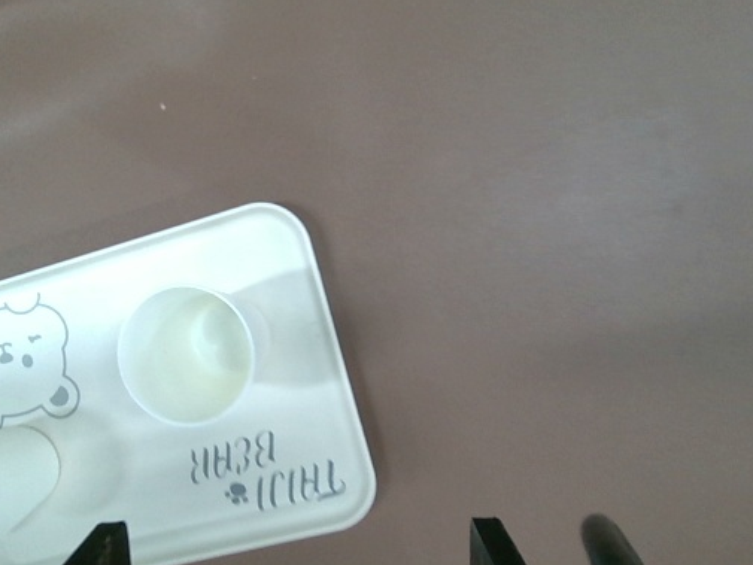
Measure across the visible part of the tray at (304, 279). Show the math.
Physical span ≈ 22.4 cm
Edge pixels: (91, 254), (183, 561)
Span in pixels = √((183 − 91)² + (561 − 254)²) = 320 px
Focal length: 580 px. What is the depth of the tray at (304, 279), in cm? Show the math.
Distance from the camera = focal length × physical span / span in pixels = 580 × 22.4 / 320 = 40.6 cm
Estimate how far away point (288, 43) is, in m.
0.373
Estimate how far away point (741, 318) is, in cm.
35.3
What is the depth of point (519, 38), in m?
0.356
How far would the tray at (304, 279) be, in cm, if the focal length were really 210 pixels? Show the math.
Distance from the camera = focal length × physical span / span in pixels = 210 × 22.4 / 320 = 14.7 cm
